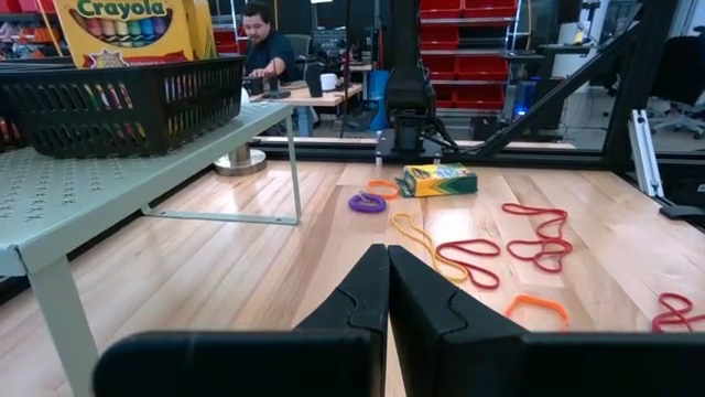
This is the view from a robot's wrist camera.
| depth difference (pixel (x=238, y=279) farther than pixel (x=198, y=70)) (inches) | 4.4 |
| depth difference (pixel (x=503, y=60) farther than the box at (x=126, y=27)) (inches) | 127.7 |
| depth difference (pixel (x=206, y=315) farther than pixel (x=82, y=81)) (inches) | 4.6 |
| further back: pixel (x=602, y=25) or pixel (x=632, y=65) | pixel (x=602, y=25) |
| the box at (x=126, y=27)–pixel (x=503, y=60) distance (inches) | 151.7 |
